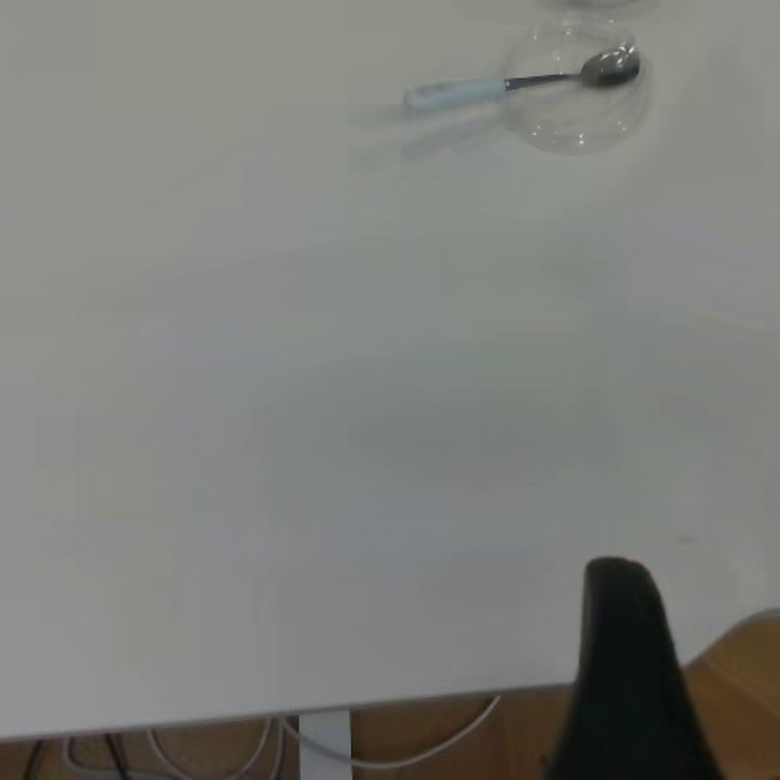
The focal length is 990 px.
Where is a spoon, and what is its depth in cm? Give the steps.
Location: (616, 65)
Opposite edges: (412, 108), (640, 59)
Size in pixels = sqrt((640 - 412)^2 + (108 - 59)^2) = 233 px
Actual size ≈ 13.2 cm
Depth = focal length * actual size / size in pixels = 990 * 13.2 / 233 = 56.1 cm
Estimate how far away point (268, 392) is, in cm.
50.2
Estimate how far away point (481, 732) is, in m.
1.19
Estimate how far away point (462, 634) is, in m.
0.45
